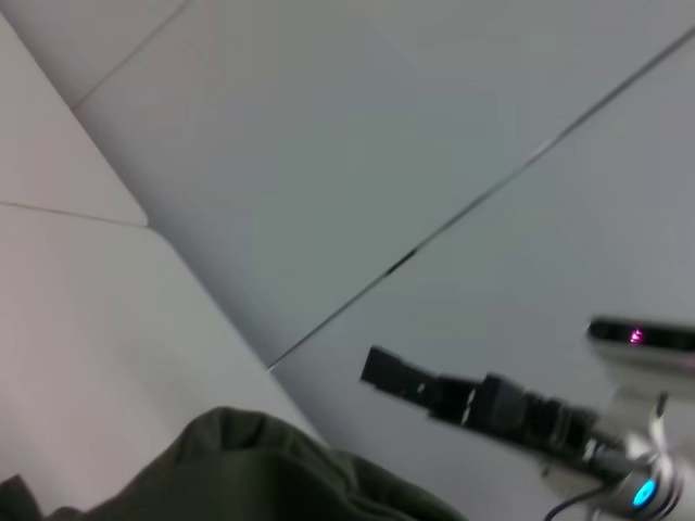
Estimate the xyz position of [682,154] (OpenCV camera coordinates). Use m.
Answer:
(0.344, -0.111, 0.672)

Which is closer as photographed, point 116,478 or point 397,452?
point 116,478

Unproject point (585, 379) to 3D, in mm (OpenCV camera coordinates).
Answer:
(254, 119, 689)

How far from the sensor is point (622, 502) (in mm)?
358

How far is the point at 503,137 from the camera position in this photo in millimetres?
704

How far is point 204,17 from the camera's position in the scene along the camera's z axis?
0.764 m

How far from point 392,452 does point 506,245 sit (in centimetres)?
25.6

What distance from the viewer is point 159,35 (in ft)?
2.541

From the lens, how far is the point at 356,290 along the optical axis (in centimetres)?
73.5

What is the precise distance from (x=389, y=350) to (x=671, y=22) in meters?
0.444

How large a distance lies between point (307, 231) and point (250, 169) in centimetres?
9.8

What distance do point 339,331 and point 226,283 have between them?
0.467 feet

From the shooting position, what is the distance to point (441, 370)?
0.718 m

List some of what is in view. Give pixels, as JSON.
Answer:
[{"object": "raised cloth", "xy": [251, 468]}]

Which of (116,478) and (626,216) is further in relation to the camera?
(626,216)

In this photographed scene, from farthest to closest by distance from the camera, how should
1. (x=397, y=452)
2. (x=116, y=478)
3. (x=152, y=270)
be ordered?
(x=397, y=452) → (x=152, y=270) → (x=116, y=478)

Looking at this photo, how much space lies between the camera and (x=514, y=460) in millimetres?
705

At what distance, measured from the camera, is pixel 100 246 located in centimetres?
58.5
